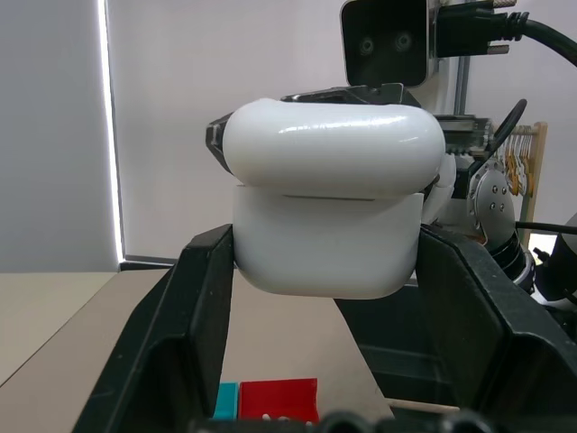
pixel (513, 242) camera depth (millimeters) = 266
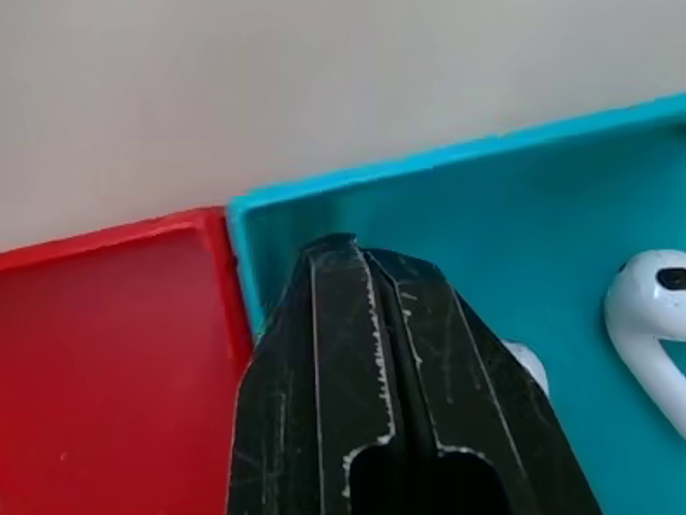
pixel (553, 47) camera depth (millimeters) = 116
